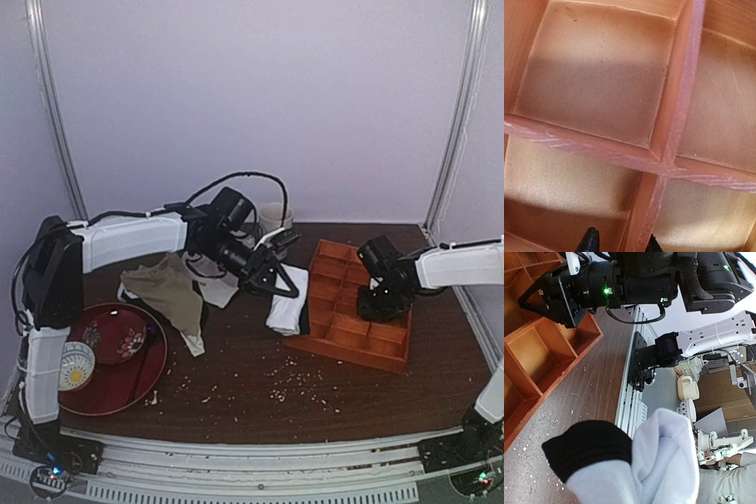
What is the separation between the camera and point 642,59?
11.0 centimetres

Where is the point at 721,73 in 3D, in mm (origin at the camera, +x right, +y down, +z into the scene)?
(54, -31, 110)

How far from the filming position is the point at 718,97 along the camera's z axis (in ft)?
0.363

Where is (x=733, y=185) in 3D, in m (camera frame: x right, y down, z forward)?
(0.038, 0.021, 0.065)

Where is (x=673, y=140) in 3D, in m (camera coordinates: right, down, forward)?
(0.014, 0.005, 0.064)

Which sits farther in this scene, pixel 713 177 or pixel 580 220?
pixel 580 220

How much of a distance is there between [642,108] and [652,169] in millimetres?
51

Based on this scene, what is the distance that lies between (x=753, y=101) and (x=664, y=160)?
0.084 metres

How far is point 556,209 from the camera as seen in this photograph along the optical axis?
0.364 ft

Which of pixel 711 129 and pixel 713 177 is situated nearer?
pixel 713 177

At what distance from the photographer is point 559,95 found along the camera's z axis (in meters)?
0.110

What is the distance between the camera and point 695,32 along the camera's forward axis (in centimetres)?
6.4

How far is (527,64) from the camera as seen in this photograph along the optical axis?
0.359ft

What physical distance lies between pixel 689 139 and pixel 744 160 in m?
0.040

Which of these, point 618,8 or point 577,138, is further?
point 618,8

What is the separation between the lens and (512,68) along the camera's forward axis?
0.097 meters

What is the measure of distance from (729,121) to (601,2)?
0.342 ft

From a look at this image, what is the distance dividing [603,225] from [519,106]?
0.088 metres

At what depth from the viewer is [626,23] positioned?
0.361 feet

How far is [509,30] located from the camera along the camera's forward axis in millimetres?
83

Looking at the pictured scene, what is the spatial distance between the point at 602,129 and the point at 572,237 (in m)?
0.072
